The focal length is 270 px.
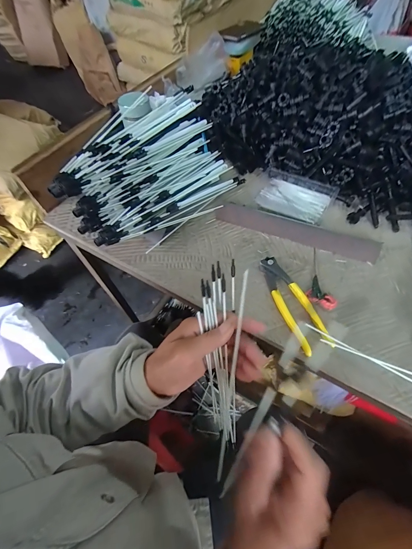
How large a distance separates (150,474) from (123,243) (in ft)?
1.227

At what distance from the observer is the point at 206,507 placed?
0.435 meters

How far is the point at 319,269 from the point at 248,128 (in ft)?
1.228

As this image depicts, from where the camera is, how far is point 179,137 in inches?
19.31

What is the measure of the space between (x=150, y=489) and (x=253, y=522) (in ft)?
0.777

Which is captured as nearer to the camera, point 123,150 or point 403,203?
point 123,150

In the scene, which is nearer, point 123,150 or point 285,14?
point 123,150

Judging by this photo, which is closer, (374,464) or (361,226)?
(361,226)

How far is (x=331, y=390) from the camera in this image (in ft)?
2.375

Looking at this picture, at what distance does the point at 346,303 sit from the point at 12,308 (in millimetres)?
812

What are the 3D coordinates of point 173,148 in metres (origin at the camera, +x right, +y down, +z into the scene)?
(-0.058, -0.226, 0.481)

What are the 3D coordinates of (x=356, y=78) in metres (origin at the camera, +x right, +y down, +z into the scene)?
(0.304, -0.397, 0.545)

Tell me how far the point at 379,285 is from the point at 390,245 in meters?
0.092

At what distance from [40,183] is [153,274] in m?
0.284

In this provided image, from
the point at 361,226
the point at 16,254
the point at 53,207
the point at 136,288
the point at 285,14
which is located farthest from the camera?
the point at 16,254

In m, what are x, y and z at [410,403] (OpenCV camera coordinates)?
(0.252, 0.159, 0.330)

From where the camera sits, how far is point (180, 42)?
2032 millimetres

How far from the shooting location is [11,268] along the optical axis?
161.9 cm

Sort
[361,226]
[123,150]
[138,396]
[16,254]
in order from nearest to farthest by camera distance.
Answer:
[138,396], [123,150], [361,226], [16,254]

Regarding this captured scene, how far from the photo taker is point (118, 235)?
41.4 centimetres

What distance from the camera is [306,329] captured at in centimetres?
37.9

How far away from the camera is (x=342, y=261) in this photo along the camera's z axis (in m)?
0.450

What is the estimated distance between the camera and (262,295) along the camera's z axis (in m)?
0.416
